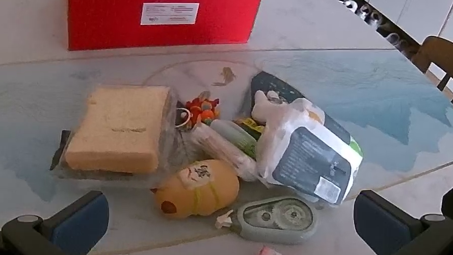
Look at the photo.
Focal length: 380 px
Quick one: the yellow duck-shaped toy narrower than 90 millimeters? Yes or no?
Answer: Yes.
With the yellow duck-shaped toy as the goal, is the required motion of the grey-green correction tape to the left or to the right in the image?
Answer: Left.
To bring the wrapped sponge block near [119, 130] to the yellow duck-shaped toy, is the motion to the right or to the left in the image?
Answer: Right.
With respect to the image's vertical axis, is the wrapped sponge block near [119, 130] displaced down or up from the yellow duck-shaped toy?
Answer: Up.
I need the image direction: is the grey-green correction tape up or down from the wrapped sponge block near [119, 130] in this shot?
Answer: Down.
